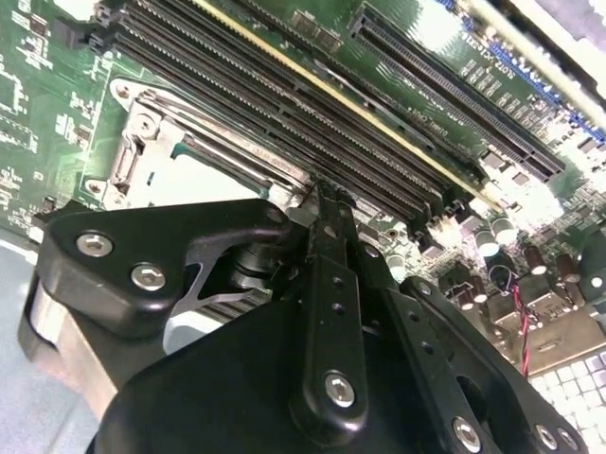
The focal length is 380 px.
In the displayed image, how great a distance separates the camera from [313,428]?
0.192 ft

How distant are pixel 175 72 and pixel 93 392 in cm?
10.6

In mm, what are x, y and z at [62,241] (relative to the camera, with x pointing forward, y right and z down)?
(67, -43, 3)

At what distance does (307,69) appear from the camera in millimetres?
123

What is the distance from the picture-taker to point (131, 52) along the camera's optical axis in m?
0.127

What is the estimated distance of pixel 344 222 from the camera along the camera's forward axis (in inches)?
5.24

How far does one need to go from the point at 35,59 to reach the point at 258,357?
0.464 ft

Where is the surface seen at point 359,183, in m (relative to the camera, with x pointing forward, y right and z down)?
(0.153, 0.024, -0.017)

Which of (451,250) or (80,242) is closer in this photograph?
(80,242)

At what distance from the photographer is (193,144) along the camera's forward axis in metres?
0.147

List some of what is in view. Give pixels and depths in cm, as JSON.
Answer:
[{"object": "motherboard", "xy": [455, 43], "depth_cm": 11.7}]

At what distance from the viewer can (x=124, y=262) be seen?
0.069 metres

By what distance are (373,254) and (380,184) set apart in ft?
0.142

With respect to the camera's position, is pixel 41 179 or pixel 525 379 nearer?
pixel 525 379

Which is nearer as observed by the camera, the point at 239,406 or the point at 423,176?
the point at 239,406

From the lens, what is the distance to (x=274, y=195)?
0.519 feet

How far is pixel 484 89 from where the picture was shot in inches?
4.94

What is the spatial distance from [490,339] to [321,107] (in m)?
0.135
